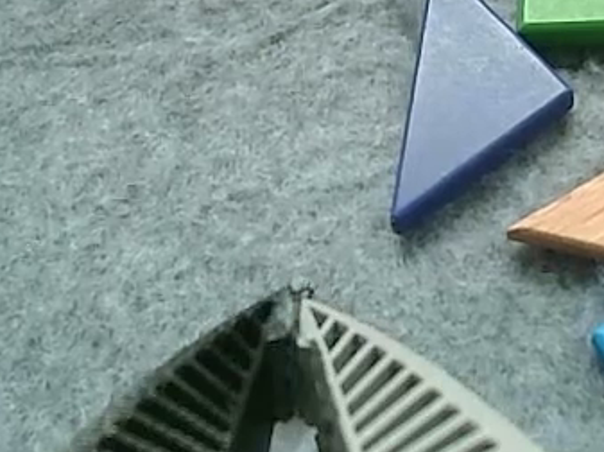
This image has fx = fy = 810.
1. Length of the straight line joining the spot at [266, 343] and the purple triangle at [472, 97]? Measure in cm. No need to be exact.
8 centimeters.
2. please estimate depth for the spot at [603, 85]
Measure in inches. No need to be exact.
7 inches.
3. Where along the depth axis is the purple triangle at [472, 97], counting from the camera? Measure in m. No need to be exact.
0.17 meters.
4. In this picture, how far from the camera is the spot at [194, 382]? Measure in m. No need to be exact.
0.11 meters.
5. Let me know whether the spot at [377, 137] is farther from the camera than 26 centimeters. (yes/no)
No.
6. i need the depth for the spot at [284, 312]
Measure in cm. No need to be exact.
13 centimeters.
